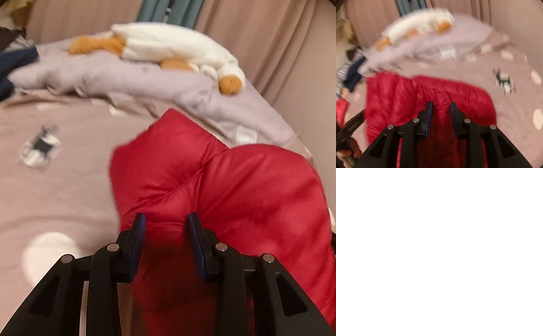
> Looking at this photo, what's the depth of pixel [464, 47]?
Options: 9.1 inches | 13.8 inches
13.8 inches
> Verify: pixel [500, 89] has smaller depth from the camera than pixel [448, 35].
Options: No | Yes
Yes
> What's the camera's distance to pixel [453, 42]?
Options: 14.2 inches | 6.5 inches
14.2 inches
> Which one is closer up, pixel [406, 74] or pixel [454, 104]?
Options: pixel [454, 104] | pixel [406, 74]
pixel [454, 104]
> Give me the range from the camera to pixel [436, 26].
Options: 61.3 inches | 33.8 inches | 18.6 inches
18.6 inches
> How far is it from pixel [454, 104] over to pixel [448, 35]?
Options: 33.2 inches | 17.6 inches
17.6 inches
